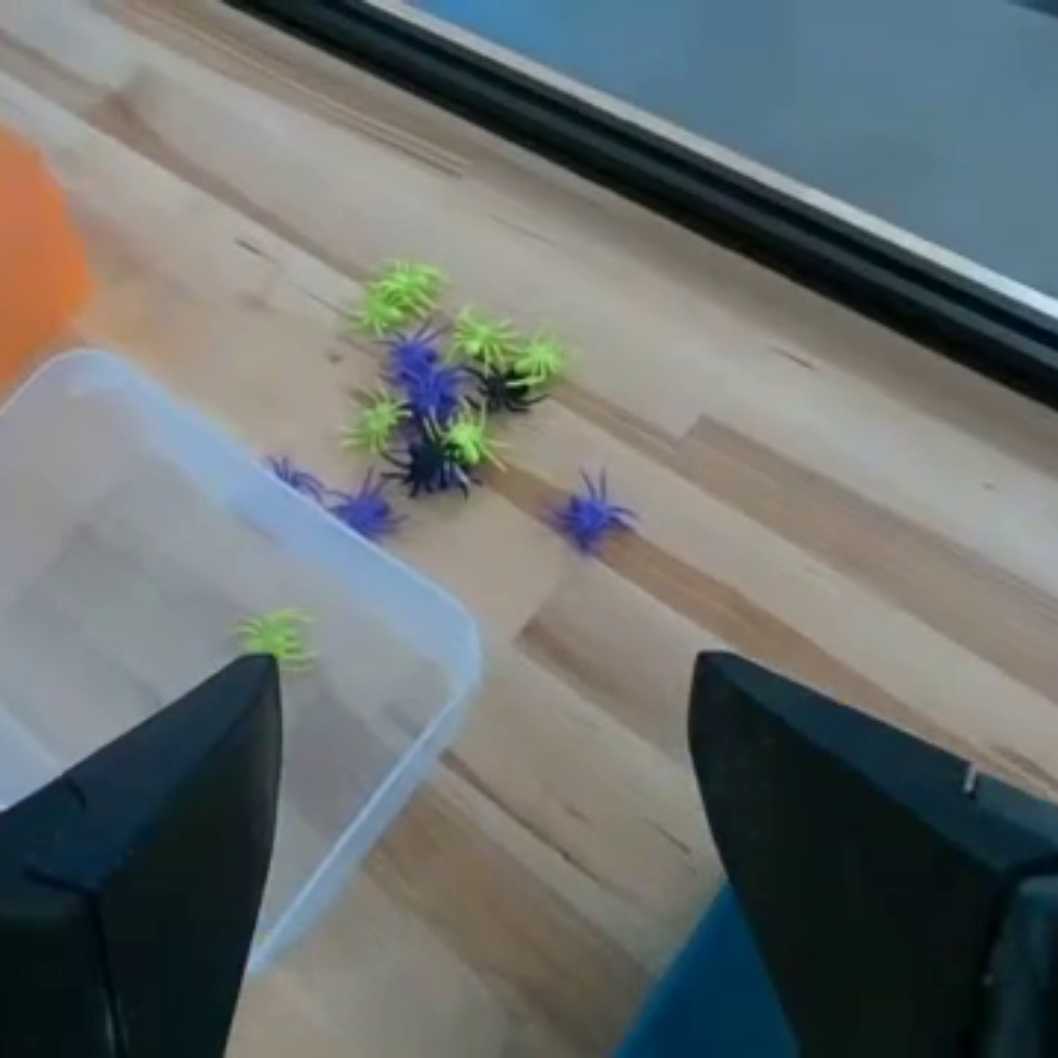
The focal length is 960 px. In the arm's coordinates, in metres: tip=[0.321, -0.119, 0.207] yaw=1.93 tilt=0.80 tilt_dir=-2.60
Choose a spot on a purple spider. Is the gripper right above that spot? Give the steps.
Purple spider: pixel (589, 515)
Going straight down, the gripper lands at: (563, 866)
Error right in the picture ≈ 0.016 m
Error up in the picture ≈ 0.120 m
Picture right, in the arm's axes = (cos(yaw), sin(yaw)) = (cos(1.93), sin(1.93)) = (-0.352, 0.936)
Picture up, in the arm's axes = (-sin(yaw), cos(yaw)) = (-0.936, -0.352)
Move = error right * picture right + error up * picture up = 0.016 * (-0.352, 0.936) + 0.120 * (-0.936, -0.352) = (-0.118, -0.027) m
Target = tip + move = (0.321, -0.119) + (-0.118, -0.027) = (0.203, -0.146) m
Distance to move = sqrt((-0.118)^2 + (-0.027)^2) = 0.121 m
Lined up (within 0.02 m)? 0.121 >= 0.02, so no
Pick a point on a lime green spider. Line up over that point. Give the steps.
Lime green spider: pixel (486, 336)
Going straight down, the gripper lands at: (563, 866)
Error right in the picture ≈ -0.018 m
Error up in the picture ≈ 0.199 m
Picture right, in the arm's axes = (cos(yaw), sin(yaw)) = (cos(1.93), sin(1.93)) = (-0.352, 0.936)
Picture up, in the arm's axes = (-sin(yaw), cos(yaw)) = (-0.936, -0.352)
Move = error right * picture right + error up * picture up = -0.018 * (-0.352, 0.936) + 0.199 * (-0.936, -0.352) = (-0.180, -0.087) m
Target = tip + move = (0.321, -0.119) + (-0.180, -0.087) = (0.141, -0.206) m
Distance to move = sqrt((-0.180)^2 + (-0.087)^2) = 0.200 m
Already lined up (within 0.02 m)? 0.200 >= 0.02, so no
